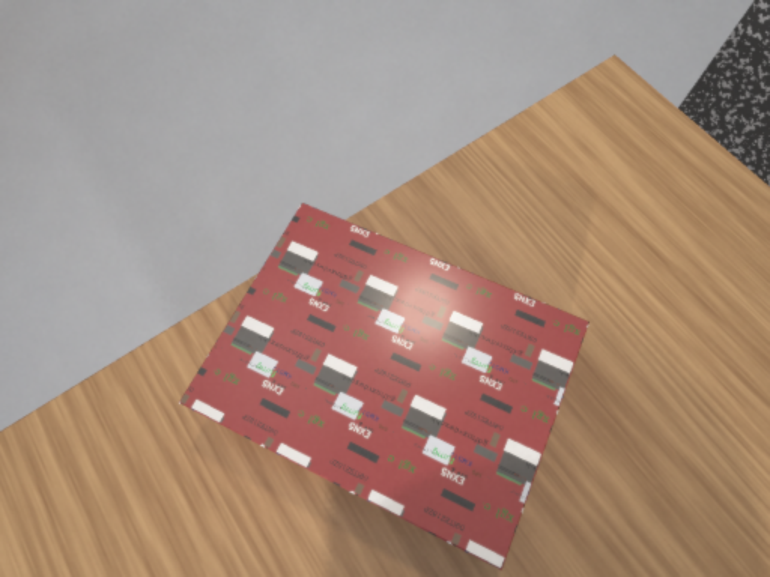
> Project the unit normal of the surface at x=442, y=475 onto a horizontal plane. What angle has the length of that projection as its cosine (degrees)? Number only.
90
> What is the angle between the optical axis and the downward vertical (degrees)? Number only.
22
